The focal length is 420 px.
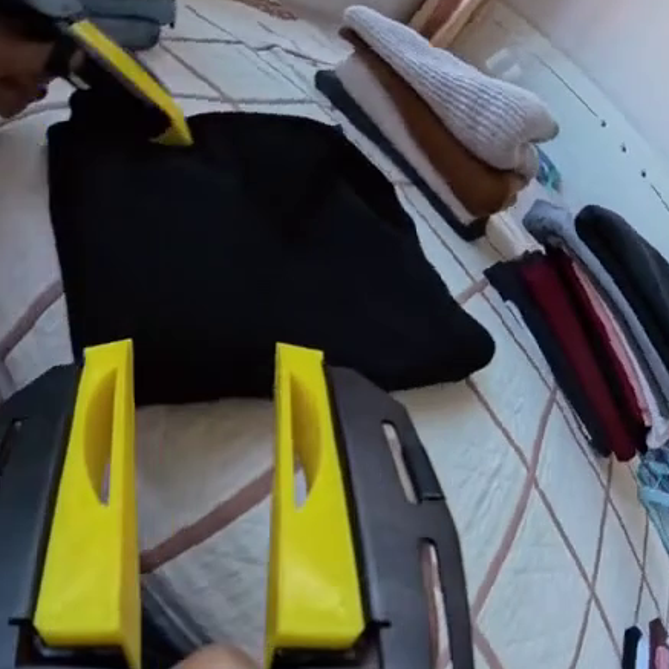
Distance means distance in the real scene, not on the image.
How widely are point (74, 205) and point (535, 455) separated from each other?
0.516 meters

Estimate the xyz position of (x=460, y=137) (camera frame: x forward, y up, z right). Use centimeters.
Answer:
(60.3, 28.6, 19.4)

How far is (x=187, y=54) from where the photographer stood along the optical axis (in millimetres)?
529

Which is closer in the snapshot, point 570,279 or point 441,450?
point 441,450

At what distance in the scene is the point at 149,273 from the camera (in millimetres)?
255

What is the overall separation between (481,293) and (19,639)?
24.47 inches

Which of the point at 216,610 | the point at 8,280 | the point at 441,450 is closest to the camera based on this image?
the point at 216,610

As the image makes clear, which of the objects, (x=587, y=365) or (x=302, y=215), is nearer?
(x=302, y=215)

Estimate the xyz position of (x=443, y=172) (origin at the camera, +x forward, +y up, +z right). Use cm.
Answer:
(63.4, 24.2, 17.1)

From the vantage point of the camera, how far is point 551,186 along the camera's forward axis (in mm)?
1829

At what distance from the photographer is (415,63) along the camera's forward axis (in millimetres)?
580

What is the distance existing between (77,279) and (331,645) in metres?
0.256

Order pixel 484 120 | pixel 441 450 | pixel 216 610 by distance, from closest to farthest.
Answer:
1. pixel 216 610
2. pixel 441 450
3. pixel 484 120

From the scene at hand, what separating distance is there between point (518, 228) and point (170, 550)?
89.0 centimetres

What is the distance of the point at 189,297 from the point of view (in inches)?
10.31

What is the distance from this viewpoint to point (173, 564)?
7.85 inches

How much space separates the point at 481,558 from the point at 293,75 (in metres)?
0.736

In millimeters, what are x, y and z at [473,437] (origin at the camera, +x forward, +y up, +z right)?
(399, -91, 136)

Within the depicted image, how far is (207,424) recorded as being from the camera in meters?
0.246

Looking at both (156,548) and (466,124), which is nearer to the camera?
(156,548)

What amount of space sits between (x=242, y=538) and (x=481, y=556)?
22.0 cm

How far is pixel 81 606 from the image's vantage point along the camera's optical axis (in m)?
0.048

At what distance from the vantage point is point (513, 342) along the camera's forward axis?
0.583m
